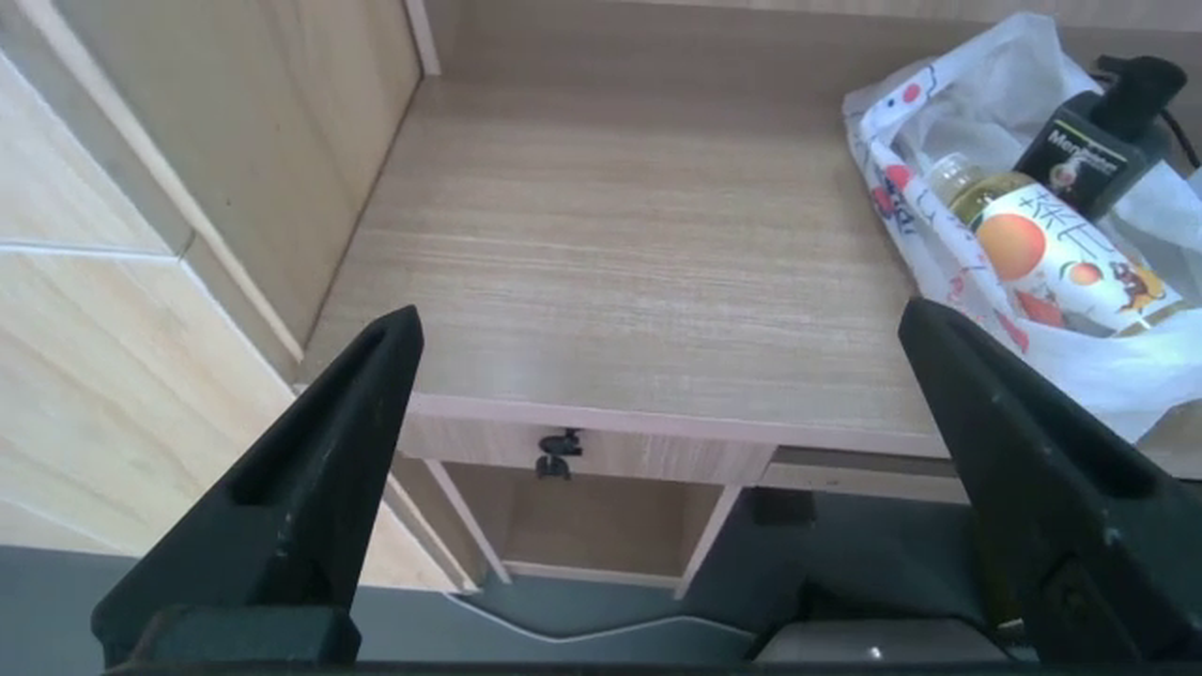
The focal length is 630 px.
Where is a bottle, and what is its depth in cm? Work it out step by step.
Pixel: (1099, 143)
Edges: (1075, 96), (1147, 170)
Apparent span = √((1147 − 1075)² + (170 − 96)²) = 103 px
True span ≈ 6.2 cm
Depth = focal length × true span ÷ apparent span = 630 × 6.2 ÷ 103 = 37.9 cm
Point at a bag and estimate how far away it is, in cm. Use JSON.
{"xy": [970, 102], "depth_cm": 50.9}
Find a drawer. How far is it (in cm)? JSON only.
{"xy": [477, 442], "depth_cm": 46.3}
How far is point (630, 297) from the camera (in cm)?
42.5
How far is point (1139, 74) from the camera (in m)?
0.359
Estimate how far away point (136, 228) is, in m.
0.282
